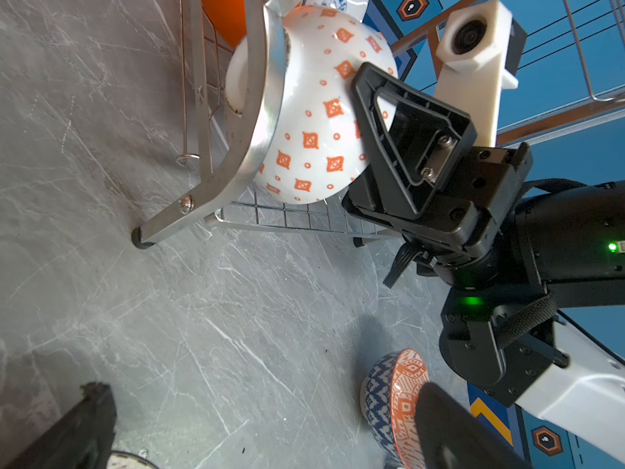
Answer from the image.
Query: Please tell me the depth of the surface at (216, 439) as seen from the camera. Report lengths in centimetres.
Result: 23.7 centimetres
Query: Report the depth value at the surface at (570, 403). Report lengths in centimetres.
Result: 24.9 centimetres
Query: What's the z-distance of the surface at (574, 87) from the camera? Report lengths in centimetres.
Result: 69.6 centimetres
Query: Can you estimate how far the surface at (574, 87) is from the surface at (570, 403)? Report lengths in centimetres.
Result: 68.1 centimetres
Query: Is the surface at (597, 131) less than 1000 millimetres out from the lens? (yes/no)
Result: yes
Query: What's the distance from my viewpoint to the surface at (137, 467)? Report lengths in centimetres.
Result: 14.4 centimetres
